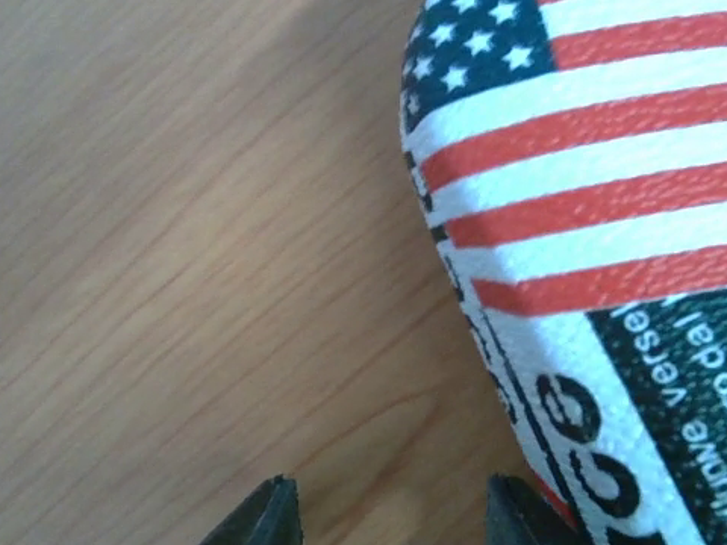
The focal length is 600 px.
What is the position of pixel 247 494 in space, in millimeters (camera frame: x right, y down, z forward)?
(-19, 37, 98)

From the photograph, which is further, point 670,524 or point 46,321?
point 46,321

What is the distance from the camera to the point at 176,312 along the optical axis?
10.1 centimetres

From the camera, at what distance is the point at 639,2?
61mm

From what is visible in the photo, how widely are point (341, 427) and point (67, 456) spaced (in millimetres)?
48

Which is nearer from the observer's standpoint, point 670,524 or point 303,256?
point 670,524

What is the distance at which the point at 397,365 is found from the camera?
0.318 feet

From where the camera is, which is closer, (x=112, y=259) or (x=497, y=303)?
(x=497, y=303)

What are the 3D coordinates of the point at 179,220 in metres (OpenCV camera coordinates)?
(-0.031, -0.009, 0.101)

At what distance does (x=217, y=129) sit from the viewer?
101mm

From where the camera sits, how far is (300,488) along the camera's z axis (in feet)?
0.32

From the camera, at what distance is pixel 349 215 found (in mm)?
99

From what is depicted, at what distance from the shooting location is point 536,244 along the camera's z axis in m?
0.06

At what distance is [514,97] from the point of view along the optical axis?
6.1 centimetres

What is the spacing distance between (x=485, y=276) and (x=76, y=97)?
0.08 metres

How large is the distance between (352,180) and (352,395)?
36 millimetres

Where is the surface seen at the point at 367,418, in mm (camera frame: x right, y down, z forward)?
(1, 24, 97)

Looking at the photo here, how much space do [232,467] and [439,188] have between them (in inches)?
2.40

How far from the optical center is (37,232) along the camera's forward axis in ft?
0.34

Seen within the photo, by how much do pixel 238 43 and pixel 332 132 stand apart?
0.073ft

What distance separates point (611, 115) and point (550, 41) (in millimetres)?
10
